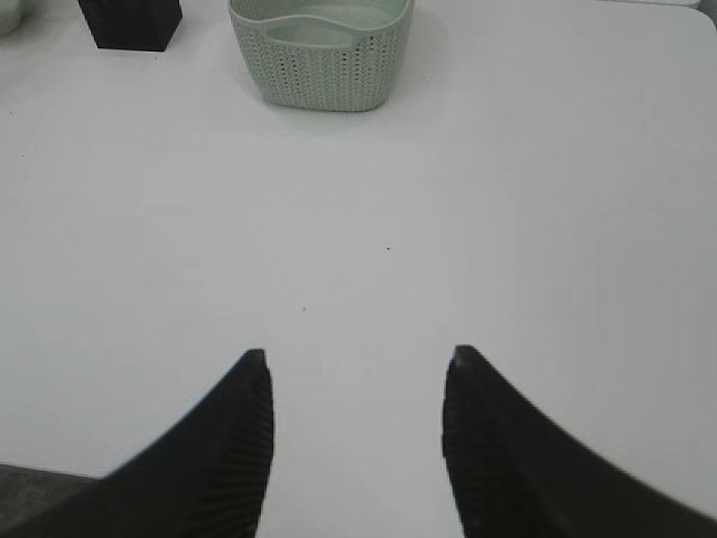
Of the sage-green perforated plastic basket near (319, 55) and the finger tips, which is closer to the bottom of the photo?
The finger tips
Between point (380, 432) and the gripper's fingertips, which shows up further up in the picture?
The gripper's fingertips
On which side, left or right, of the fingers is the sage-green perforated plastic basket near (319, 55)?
Left
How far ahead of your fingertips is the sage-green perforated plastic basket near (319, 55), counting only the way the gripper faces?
37.6 cm
